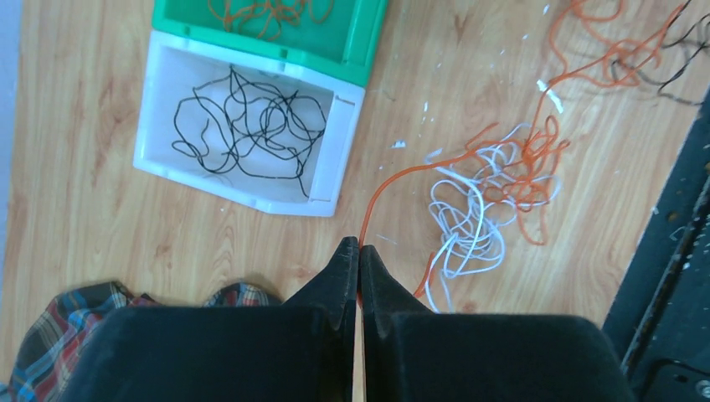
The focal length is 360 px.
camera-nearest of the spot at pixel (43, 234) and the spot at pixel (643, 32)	the spot at pixel (643, 32)
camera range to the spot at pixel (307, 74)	282 mm
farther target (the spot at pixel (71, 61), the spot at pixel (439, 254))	the spot at pixel (71, 61)
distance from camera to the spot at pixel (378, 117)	347 mm
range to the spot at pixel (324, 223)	375 mm
